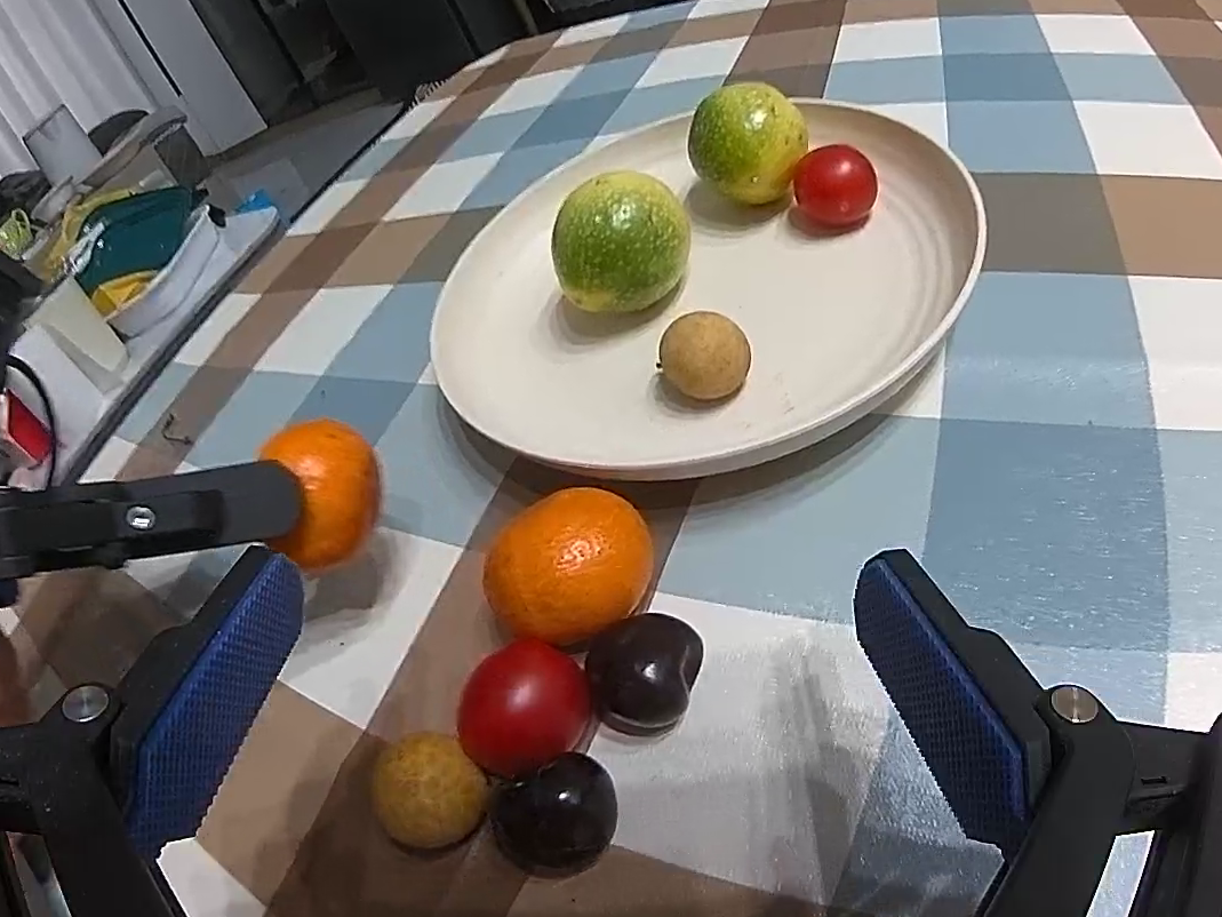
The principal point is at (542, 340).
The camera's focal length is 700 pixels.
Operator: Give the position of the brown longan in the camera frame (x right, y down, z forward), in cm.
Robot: (3.6, -0.3, 20.0)
